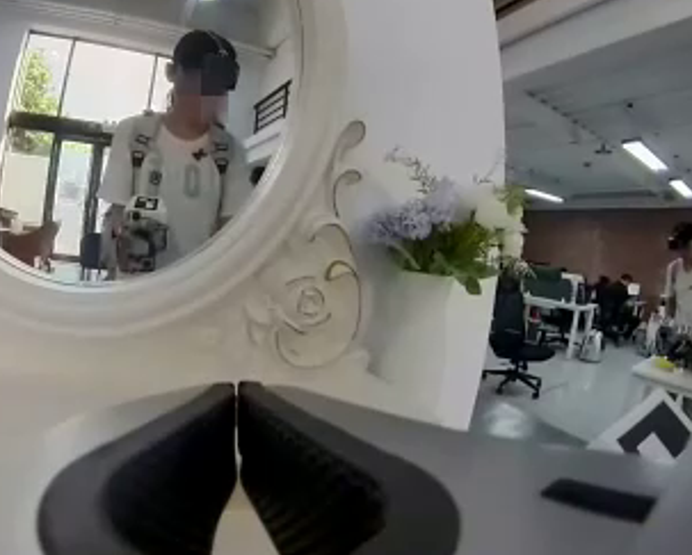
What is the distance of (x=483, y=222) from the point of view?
1.261 ft

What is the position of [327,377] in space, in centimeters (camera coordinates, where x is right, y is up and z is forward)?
(-2.0, -12.7, 44.4)

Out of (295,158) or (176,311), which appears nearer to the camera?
(176,311)

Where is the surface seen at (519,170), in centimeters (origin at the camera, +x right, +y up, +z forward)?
(246.7, 138.6, 473.7)

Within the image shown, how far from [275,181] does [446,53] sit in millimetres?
413

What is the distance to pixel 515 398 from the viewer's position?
3512 millimetres

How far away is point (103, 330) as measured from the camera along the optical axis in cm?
27.7

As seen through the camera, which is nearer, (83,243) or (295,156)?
(83,243)

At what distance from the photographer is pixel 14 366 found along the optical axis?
23.9cm

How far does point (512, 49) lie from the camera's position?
229.5 cm

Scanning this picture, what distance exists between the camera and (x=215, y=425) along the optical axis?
0.095m

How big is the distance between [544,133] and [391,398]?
13.948ft

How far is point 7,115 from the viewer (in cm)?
21.5

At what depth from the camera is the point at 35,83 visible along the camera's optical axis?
0.225 meters

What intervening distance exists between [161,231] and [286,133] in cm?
18.2

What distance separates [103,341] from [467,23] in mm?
777

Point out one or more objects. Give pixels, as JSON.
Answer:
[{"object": "round mirror", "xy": [110, 83]}]

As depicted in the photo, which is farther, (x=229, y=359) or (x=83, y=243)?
(x=229, y=359)
